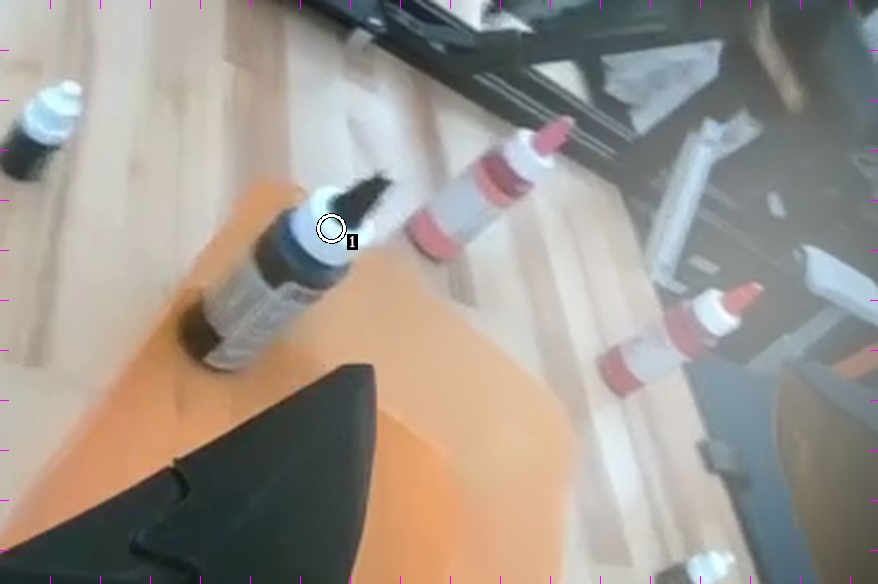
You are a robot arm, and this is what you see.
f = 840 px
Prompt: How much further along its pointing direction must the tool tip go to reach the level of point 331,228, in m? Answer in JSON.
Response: {"result_m": 0.195}

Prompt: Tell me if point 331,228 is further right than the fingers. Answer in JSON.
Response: {"result": false}

